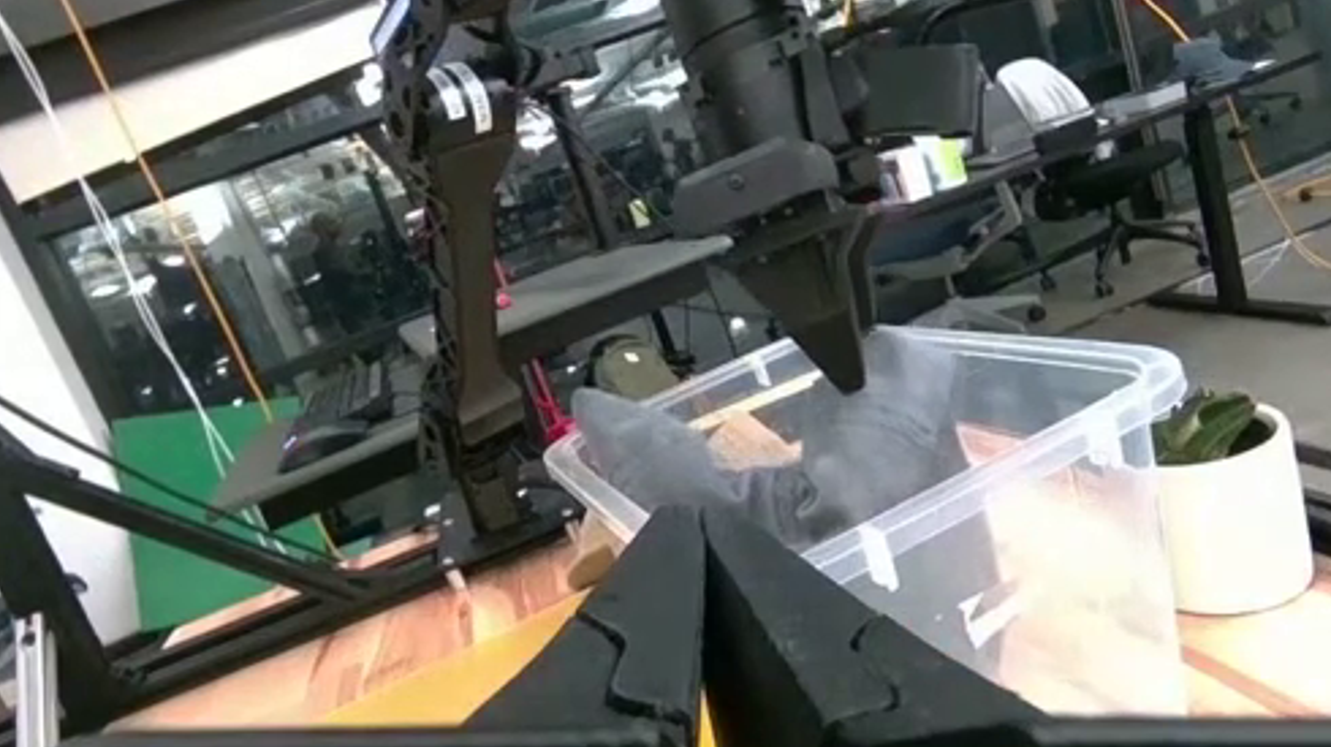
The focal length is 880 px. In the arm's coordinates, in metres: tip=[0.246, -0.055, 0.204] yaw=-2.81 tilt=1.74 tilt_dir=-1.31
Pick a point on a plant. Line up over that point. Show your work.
Plant: pixel (1220, 495)
Spot straight below the gripper: below the picture
Error right in the picture ≈ 0.208 m
Error up in the picture ≈ 0.255 m
Picture right, in the arm's axes = (cos(yaw), sin(yaw)) = (cos(-2.81), sin(-2.81)) = (-0.946, -0.326)
Picture up, in the arm's axes = (-sin(yaw), cos(yaw)) = (0.326, -0.946)
Move = error right × picture right + error up × picture up = 0.208 × (-0.946, -0.326) + 0.255 × (0.326, -0.946) = (-0.114, -0.309) m
Goal = tip + move = (0.246, -0.055) + (-0.114, -0.309) = (0.132, -0.364) m
Length of the move = √((-0.114)² + (-0.309)²) = 0.329 m
Lined up to begin with (within 0.02 m)? 0.329 ≥ 0.02, so no
